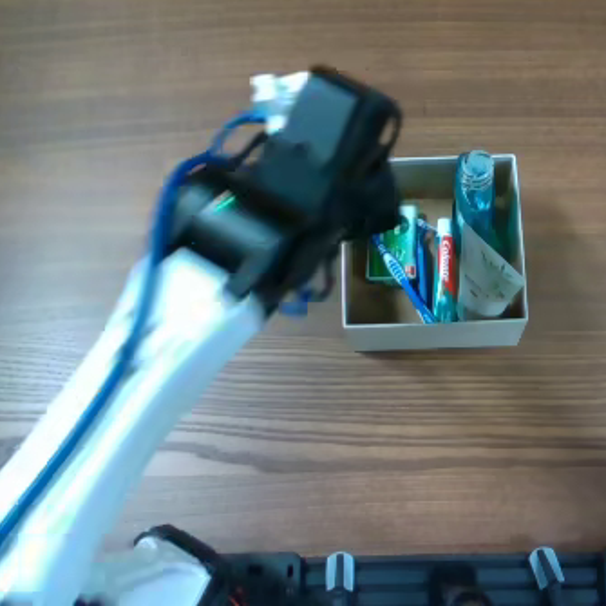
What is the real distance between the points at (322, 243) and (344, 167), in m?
0.058
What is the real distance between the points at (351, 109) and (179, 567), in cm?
37.2
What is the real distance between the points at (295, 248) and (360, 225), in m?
0.176
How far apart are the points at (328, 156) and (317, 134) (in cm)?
1.5
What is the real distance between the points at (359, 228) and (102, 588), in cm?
30.5
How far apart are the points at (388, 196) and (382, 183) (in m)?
0.010
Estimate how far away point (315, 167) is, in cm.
50.4
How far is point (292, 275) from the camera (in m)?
0.472
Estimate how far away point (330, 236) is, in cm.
50.2
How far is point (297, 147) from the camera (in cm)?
50.5
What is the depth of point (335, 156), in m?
0.510
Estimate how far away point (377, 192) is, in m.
0.630
